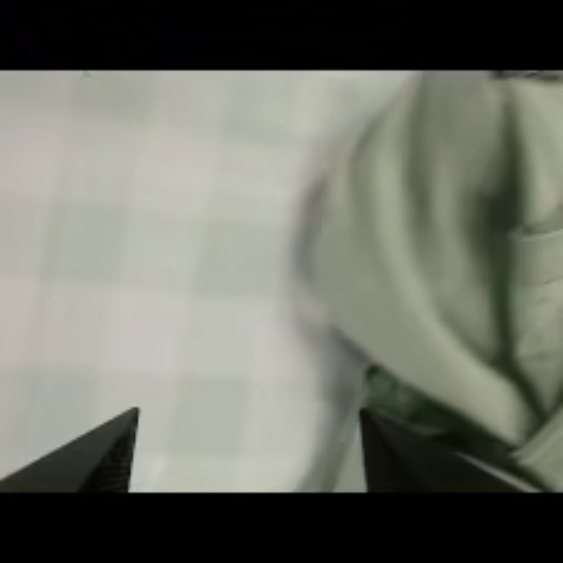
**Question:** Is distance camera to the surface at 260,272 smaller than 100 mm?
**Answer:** Nope.

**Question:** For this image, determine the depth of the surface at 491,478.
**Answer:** 140 mm.

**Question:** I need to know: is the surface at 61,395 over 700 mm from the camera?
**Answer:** Nope.

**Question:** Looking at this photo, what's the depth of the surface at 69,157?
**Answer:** 311 mm.

